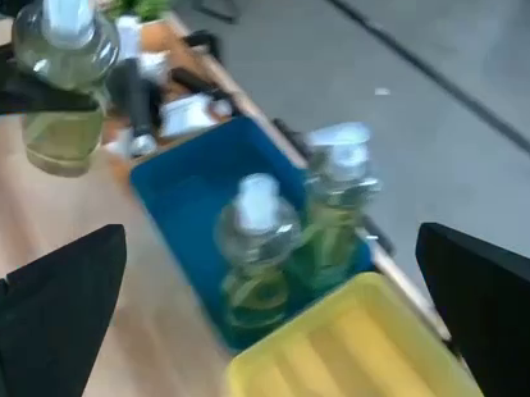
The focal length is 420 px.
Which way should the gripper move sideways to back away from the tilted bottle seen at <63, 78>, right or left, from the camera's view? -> right
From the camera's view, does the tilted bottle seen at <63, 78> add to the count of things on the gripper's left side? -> yes
